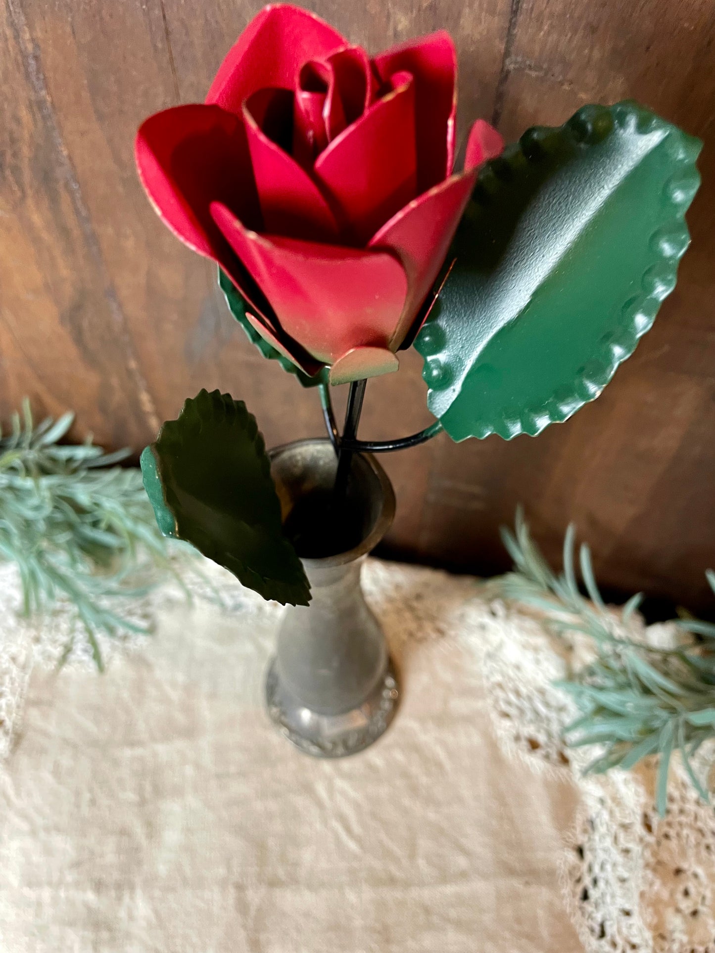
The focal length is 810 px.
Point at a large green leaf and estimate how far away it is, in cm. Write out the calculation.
Location: (558, 271)
Opposite edges: (454, 439), (652, 113)
Span in the image = sqrt((652 - 454)**2 + (439 - 113)**2) = 381 px
Actual span ~ 9.2 cm
Depth = focal length * actual span / span in the image = 810 * 9.2 / 381 = 19.6 cm
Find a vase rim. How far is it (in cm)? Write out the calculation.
Location: (378, 489)
Opposite edges: (315, 437), (372, 549)
Span in the image = sqrt((372 - 315)**2 + (549 - 437)**2) = 126 px
Actual span ~ 3.8 cm
Depth = focal length * actual span / span in the image = 810 * 3.8 / 126 = 24.4 cm
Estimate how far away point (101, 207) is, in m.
0.286
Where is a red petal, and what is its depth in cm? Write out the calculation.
Location: (201, 178)
Opposite edges: (170, 110), (266, 319)
Span in the image = sqrt((266 - 170)**2 + (319 - 110)**2) = 230 px
Actual span ~ 5.0 cm
Depth = focal length * actual span / span in the image = 810 * 5.0 / 230 = 17.6 cm
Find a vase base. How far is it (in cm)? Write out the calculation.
Location: (333, 725)
Opposite edges: (271, 719), (394, 716)
Span in the image = sqrt((394 - 271)**2 + (719 - 716)**2) = 123 px
Actual span ~ 5.2 cm
Depth = focal length * actual span / span in the image = 810 * 5.2 / 123 = 34.2 cm
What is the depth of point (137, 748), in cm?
33.5
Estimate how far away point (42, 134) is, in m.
0.268
